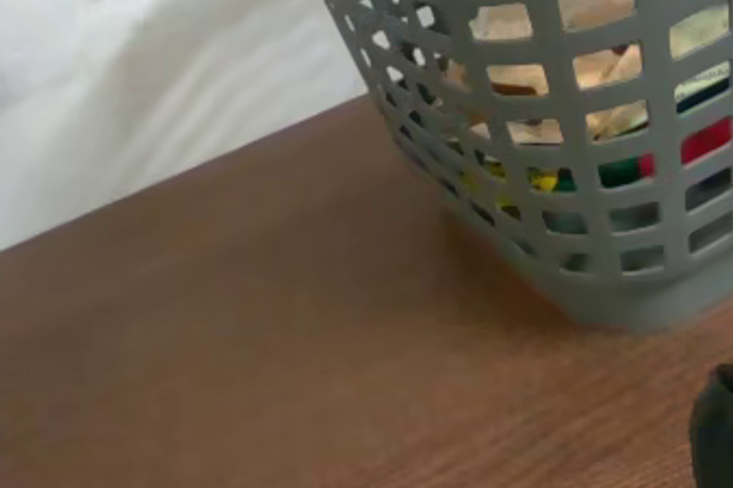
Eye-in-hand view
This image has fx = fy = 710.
Q: What is the projected distance from the fingertips to the container at column 569, row 94 along the approach direction, in cm?
A: Roughly 15 centimetres.
Q: Tell me which way, left or right, the TCP should go for the container at column 569, row 94.
A: Right.
